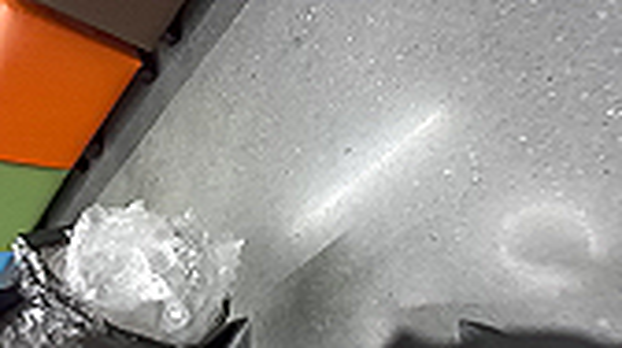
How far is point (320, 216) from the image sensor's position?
709mm

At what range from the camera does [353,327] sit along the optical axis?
24.66 inches

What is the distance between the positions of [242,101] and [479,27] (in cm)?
58.1

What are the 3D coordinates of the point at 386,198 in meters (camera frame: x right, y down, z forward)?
(0.145, 0.046, 0.632)

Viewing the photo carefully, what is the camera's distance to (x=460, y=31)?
0.60 meters

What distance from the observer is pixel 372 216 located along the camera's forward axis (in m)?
0.64

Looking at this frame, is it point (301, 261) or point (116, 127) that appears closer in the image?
point (301, 261)

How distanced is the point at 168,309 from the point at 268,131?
52.9 cm

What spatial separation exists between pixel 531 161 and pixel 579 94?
115mm

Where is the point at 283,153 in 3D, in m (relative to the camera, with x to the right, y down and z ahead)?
(-0.064, -0.049, 0.795)

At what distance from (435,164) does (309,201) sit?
0.27m

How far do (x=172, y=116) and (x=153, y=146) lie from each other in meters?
0.13

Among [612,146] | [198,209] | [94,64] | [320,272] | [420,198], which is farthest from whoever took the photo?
[94,64]

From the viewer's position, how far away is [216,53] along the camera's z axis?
101.0 centimetres

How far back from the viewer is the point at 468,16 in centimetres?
59.8

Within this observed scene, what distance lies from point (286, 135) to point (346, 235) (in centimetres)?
28.1

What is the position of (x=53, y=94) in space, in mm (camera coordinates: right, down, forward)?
(-801, -250, 1042)

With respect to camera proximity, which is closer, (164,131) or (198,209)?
(198,209)

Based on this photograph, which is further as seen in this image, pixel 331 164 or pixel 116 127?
pixel 116 127

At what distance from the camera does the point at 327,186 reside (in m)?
0.71

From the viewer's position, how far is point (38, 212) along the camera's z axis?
139.2 cm

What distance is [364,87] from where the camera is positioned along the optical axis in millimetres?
696

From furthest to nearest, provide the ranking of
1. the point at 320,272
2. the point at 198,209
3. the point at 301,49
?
the point at 198,209
the point at 301,49
the point at 320,272
